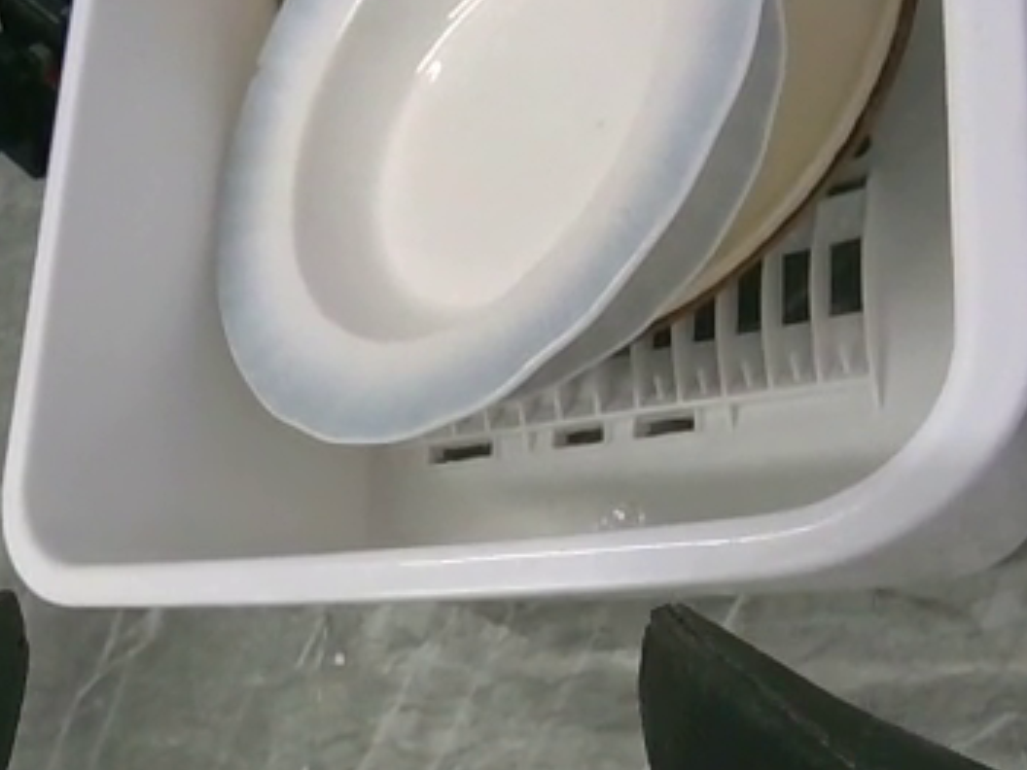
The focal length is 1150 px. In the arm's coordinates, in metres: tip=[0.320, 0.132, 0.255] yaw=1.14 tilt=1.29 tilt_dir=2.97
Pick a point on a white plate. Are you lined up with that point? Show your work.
White plate: pixel (512, 45)
Going straight down, the gripper lands at: (919, 753)
Error right in the image ≈ -0.058 m
Error up in the image ≈ 0.208 m
Image right, in the arm's axes = (cos(yaw), sin(yaw)) = (cos(1.14), sin(1.14)) = (0.418, 0.909)
Image up, in the arm's axes = (-sin(yaw), cos(yaw)) = (-0.909, 0.418)
Move = error right × image right + error up × image up = -0.058 × (0.418, 0.909) + 0.208 × (-0.909, 0.418) = (-0.213, 0.034) m
New position = tip + move = (0.320, 0.132) + (-0.213, 0.034) = (0.107, 0.166) m
Distance to move = √((-0.213)² + 0.034²) = 0.216 m
Lined up (within 0.02 m)? 0.216 ≥ 0.02, so no
